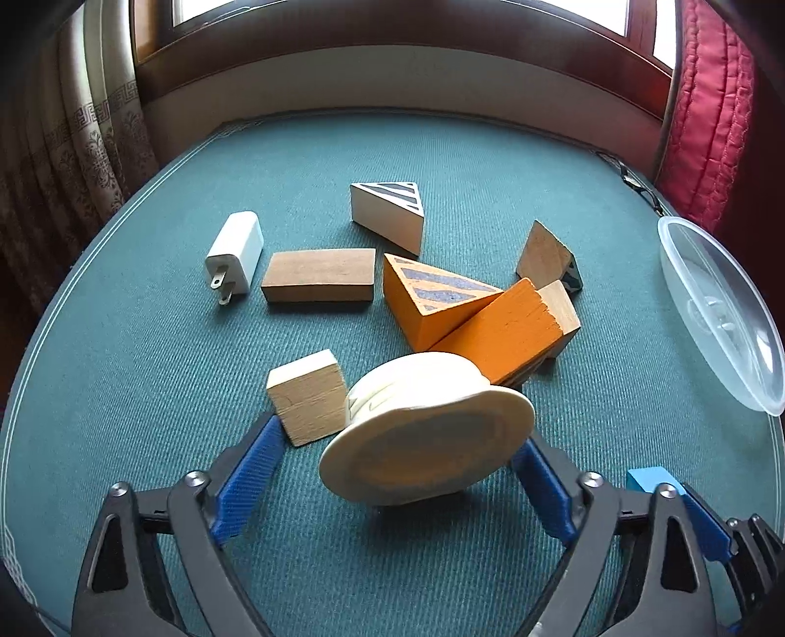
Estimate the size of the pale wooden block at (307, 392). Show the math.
Real size ≈ 3.3 cm
Endpoints: (295, 360), (325, 436)
Apparent size = sqrt((325 - 295)^2 + (436 - 360)^2) = 82 px
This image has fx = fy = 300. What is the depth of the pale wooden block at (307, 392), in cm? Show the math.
Distance = focal length * real size / apparent size = 300 * 3.3 / 82 = 12.1 cm
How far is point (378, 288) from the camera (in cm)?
16.5
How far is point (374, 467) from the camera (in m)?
0.078
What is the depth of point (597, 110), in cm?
33.9
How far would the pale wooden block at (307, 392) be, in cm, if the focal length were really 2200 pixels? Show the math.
Distance = focal length * real size / apparent size = 2200 * 3.3 / 82 = 88.5 cm
